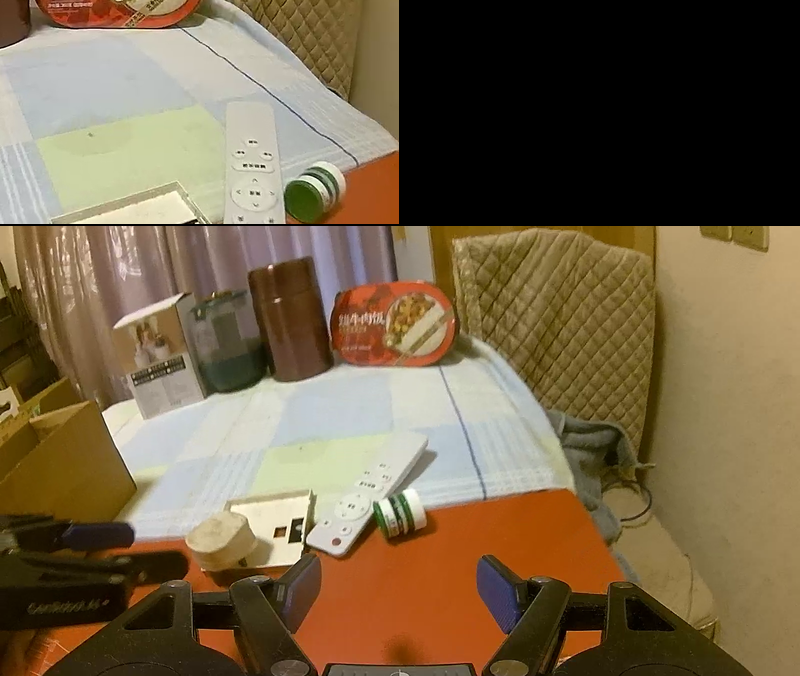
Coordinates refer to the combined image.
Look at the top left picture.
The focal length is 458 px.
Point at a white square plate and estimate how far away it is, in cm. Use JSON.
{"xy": [135, 213], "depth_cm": 28.6}
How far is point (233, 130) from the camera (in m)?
0.34
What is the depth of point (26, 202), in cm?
29.3
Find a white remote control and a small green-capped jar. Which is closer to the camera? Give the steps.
White remote control: at (254, 179), depth ~ 29.6 cm
Small green-capped jar: at (315, 191), depth ~ 26.9 cm
Compare the depths: 26.9 < 29.6
Closer to the camera: small green-capped jar
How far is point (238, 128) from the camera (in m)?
0.34
